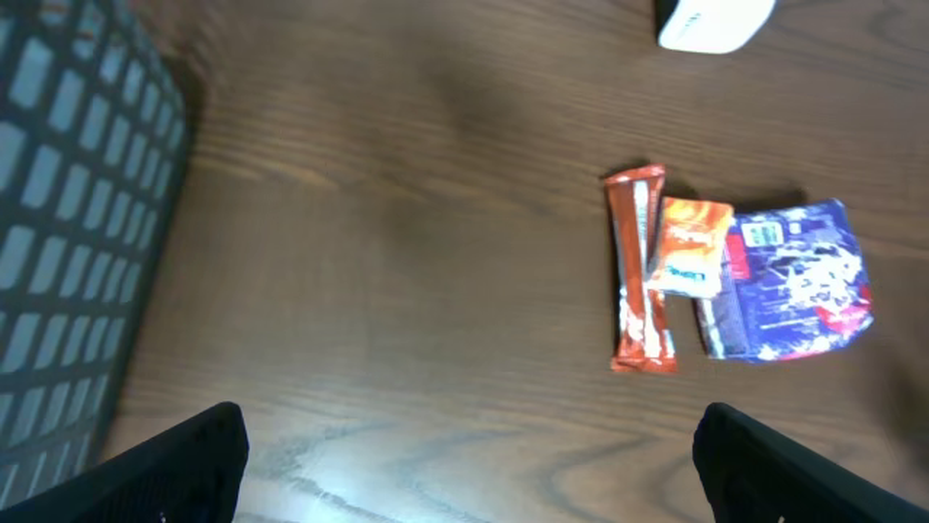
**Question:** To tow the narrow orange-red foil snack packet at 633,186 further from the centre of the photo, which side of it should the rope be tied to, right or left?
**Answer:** right

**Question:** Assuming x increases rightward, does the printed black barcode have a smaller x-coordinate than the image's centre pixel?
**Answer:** no

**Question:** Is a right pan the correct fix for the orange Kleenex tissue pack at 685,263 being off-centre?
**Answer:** yes

